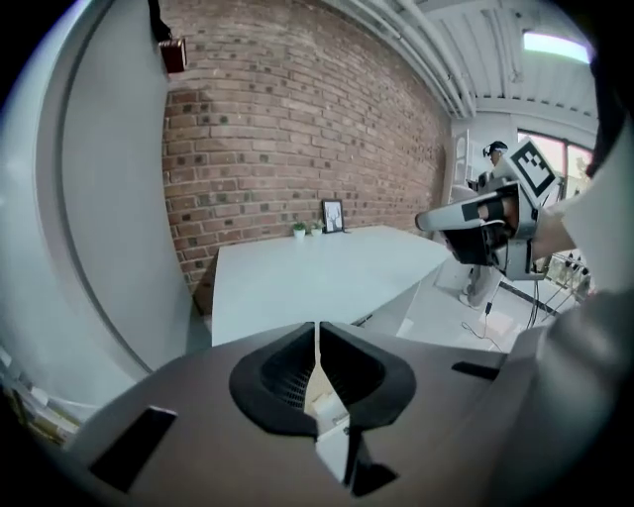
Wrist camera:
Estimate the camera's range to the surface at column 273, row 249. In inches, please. 26.5 in
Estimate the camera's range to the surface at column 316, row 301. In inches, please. 14.7 in
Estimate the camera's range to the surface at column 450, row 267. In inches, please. 59.3 in
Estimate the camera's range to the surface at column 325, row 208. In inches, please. 34.6 in
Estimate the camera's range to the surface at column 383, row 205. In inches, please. 47.5 in
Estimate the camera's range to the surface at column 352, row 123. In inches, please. 30.3 in
